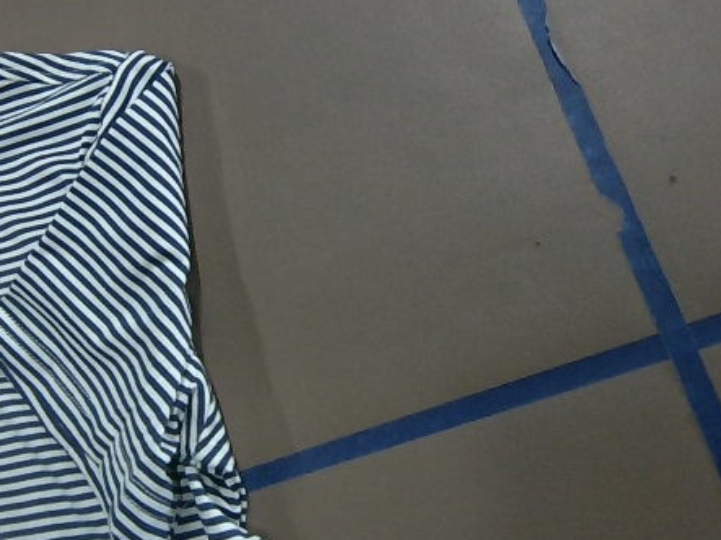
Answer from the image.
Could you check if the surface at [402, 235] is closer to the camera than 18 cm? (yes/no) No.
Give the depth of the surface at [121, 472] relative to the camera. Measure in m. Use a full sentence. From the lens, the surface at [121, 472] is about 0.311 m away.
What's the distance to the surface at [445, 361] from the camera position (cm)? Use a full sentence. Seen from the camera, the surface at [445, 361] lies at a depth of 30.7 cm.
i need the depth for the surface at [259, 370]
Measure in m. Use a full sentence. Seen from the camera, the surface at [259, 370] lies at a depth of 0.332 m.
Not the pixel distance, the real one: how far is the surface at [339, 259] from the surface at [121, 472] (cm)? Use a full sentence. The vector from the surface at [339, 259] to the surface at [121, 472] has a length of 12.9 cm.
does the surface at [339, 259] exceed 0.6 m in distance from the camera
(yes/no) No.
